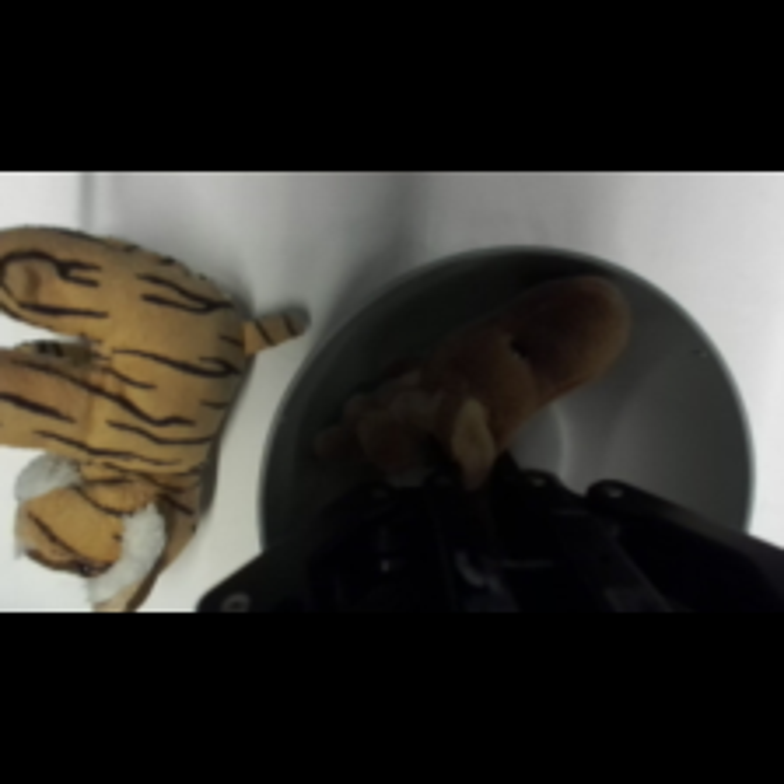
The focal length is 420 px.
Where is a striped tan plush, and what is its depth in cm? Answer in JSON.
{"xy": [110, 393], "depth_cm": 14.1}
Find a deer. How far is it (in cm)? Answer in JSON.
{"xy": [481, 376], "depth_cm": 13.3}
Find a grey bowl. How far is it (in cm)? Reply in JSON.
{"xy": [691, 411], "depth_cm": 17.3}
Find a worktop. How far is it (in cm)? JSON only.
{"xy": [369, 218], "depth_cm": 19.4}
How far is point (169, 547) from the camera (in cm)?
17.0
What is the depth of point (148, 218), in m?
0.186
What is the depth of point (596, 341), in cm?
13.8
